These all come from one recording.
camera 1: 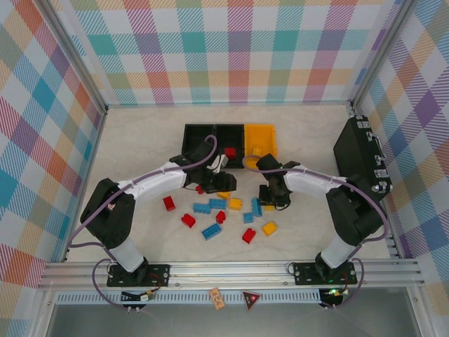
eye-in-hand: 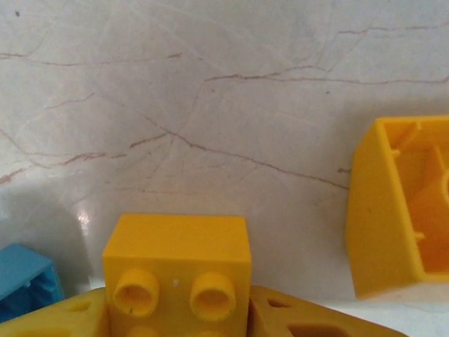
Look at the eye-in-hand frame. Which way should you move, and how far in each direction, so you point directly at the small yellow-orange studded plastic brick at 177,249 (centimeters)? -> Left by 0.0 cm; up by 2.5 cm
